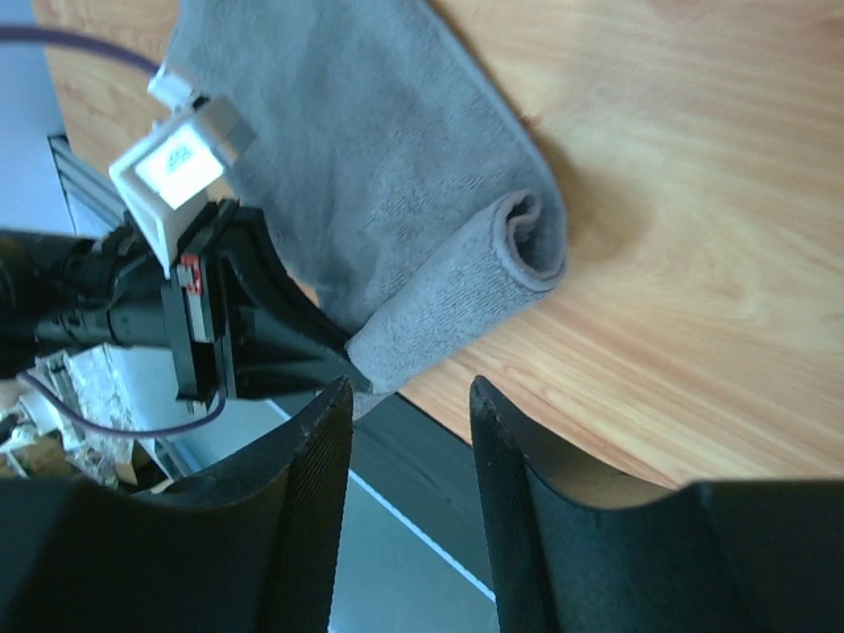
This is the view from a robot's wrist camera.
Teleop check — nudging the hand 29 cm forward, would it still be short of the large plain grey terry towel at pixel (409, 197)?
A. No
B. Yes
A. No
